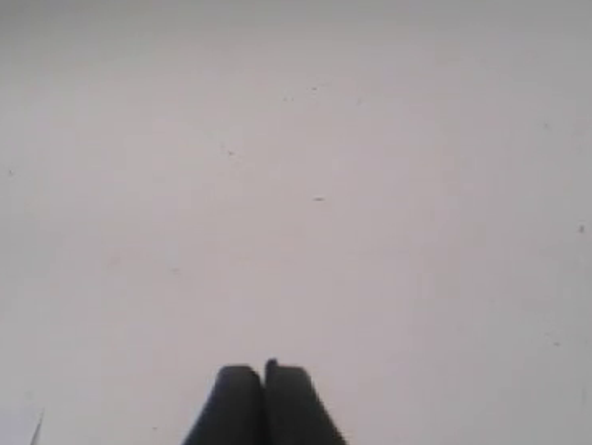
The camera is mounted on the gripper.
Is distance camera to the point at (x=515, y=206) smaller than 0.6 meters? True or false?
True

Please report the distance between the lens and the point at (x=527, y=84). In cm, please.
43.8

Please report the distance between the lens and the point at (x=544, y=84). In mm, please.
437

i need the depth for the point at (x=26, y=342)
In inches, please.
12.0

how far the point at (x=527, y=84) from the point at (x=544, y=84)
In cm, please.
0.9

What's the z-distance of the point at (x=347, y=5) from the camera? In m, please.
0.510

